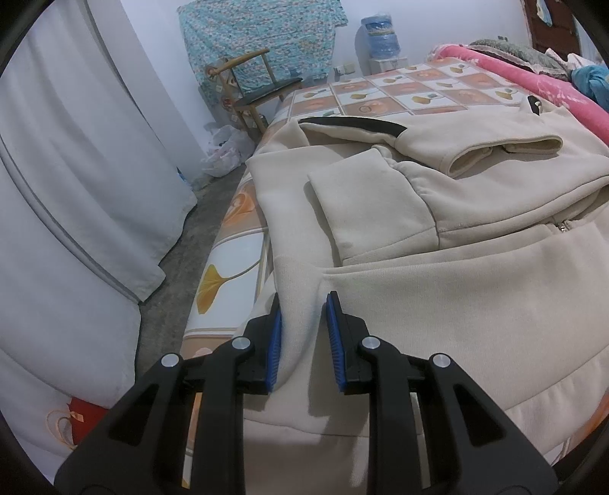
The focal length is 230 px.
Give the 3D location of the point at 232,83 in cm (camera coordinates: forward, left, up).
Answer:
(147.6, 58.8, 126.9)

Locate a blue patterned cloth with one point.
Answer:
(259,34)

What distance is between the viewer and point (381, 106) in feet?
1.066

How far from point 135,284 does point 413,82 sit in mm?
1383

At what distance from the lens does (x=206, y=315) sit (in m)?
0.165

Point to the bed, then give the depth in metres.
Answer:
[228,274], 0.184 metres

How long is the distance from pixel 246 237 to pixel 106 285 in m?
1.083

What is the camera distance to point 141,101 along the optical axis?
3.677 feet

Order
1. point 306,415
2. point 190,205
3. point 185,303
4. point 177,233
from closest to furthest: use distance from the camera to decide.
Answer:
point 306,415, point 185,303, point 177,233, point 190,205

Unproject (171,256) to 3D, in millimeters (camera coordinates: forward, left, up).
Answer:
(1125, 736, -72)

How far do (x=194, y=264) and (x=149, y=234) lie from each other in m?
0.443

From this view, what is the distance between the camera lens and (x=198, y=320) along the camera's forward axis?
165mm

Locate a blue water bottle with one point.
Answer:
(378, 34)

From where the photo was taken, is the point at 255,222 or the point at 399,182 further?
the point at 255,222

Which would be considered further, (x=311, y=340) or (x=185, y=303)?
(x=185, y=303)

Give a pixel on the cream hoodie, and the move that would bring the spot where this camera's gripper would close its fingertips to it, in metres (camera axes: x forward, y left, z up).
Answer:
(437, 297), offset (-0.027, -0.067, 0.007)

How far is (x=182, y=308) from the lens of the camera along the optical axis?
85.7 centimetres

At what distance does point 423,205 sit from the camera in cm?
13.2

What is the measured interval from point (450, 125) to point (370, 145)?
0.083 m

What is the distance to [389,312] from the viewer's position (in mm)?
109

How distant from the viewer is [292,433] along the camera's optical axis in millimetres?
88

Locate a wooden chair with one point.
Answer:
(251,88)
